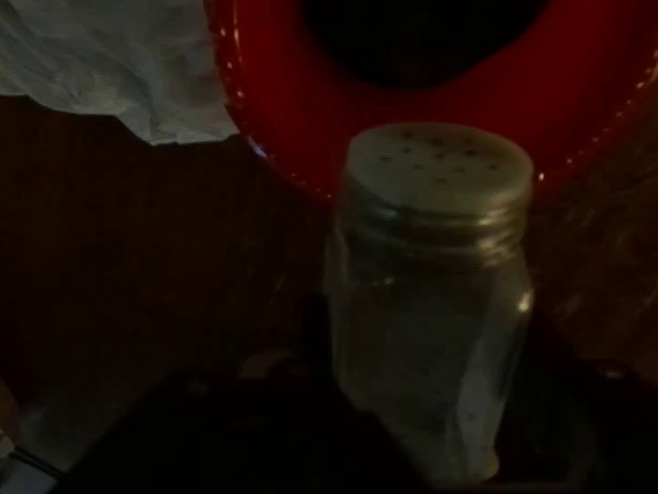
Camera distance of the spot at x=567, y=123, in m?
Answer: 0.242 m.
Camera distance of the spot at x=326, y=107, in m?
Answer: 0.260 m.
Camera distance of the spot at x=4, y=49, in m?
Answer: 0.266 m.
Camera distance of the spot at x=78, y=423, in m?
Answer: 0.419 m.
Camera distance of the spot at x=112, y=198, in m?
Answer: 0.314 m.
Camera distance of the spot at x=520, y=315, in m?
Answer: 0.141 m.
